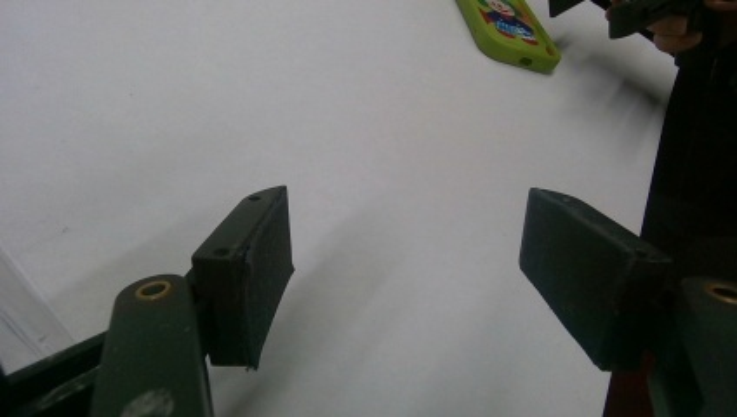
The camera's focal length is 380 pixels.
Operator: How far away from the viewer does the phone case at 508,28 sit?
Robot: 12.2 inches
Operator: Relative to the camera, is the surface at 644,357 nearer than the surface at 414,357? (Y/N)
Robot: Y
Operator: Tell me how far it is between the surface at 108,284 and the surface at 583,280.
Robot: 5.2 inches
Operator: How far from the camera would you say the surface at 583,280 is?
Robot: 3.2 inches
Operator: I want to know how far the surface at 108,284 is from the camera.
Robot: 4.6 inches
